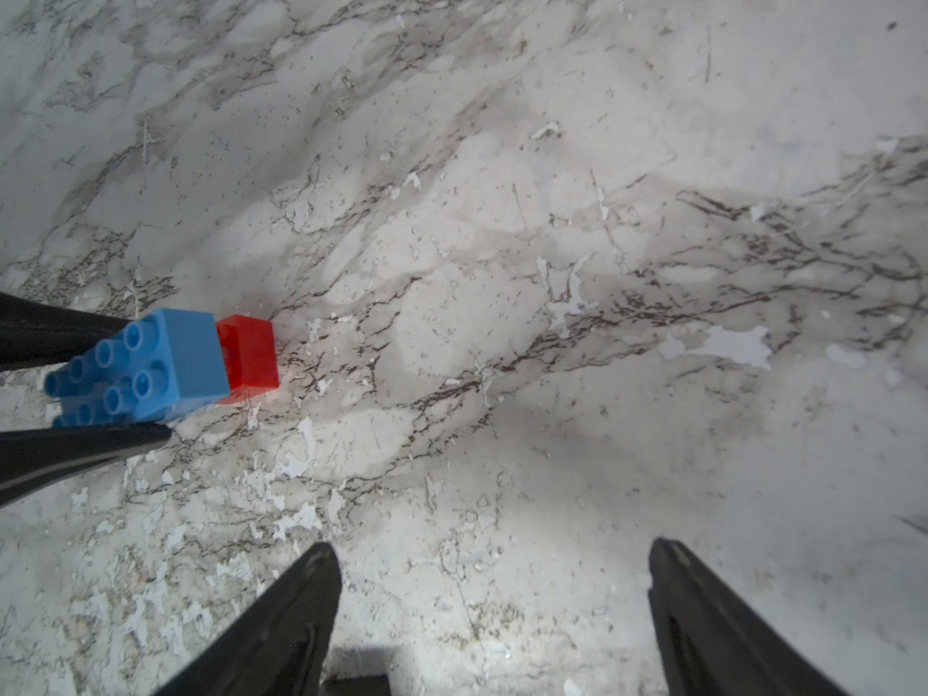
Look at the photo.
**Question:** Please tell me the depth of the red brick seen at (251,355) as seen from the camera. Answer in cm.
**Answer:** 17.4 cm

**Question:** how to center the jaws on the red brick seen at (251,355)? left or right, up or down, how much
Answer in cm.
**Answer:** left 10.6 cm, up 0.7 cm

